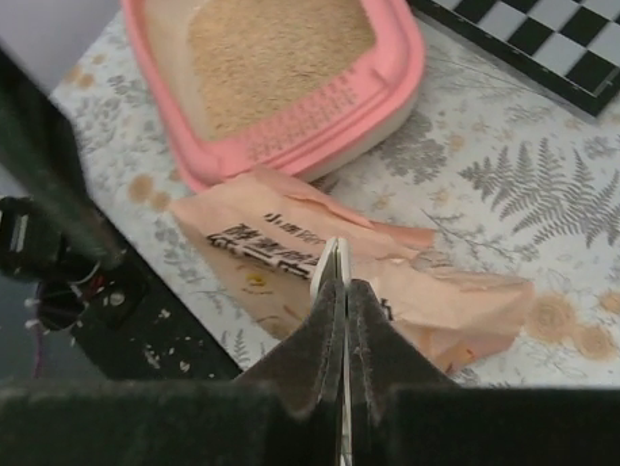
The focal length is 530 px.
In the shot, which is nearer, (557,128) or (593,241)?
(593,241)

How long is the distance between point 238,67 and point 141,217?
0.725 feet

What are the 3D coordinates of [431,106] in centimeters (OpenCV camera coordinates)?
(12.9, -13.5, 55.6)

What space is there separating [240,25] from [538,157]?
40.2cm

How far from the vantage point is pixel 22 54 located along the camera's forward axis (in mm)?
801

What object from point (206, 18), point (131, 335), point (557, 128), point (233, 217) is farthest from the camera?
point (206, 18)

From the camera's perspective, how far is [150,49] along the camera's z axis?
594 mm

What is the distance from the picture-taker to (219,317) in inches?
23.36

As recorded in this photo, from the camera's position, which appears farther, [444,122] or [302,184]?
[444,122]

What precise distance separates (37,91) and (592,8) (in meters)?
0.499

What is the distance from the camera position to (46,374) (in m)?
0.675

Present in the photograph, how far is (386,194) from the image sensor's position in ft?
1.807

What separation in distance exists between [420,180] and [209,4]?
1.278 feet

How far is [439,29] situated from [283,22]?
0.187 m

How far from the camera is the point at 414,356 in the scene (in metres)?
0.090

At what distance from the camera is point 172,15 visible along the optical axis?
0.694 meters

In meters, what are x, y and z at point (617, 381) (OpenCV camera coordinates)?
(0.255, 0.123, 0.420)

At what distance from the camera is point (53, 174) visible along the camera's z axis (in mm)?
175

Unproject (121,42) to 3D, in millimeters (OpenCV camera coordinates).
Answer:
(-272, -275, 784)

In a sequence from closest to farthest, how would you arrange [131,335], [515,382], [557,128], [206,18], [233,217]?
[233,217] < [515,382] < [557,128] < [131,335] < [206,18]

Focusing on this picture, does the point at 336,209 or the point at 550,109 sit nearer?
the point at 336,209

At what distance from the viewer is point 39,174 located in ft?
0.566

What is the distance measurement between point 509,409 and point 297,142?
1.559 feet
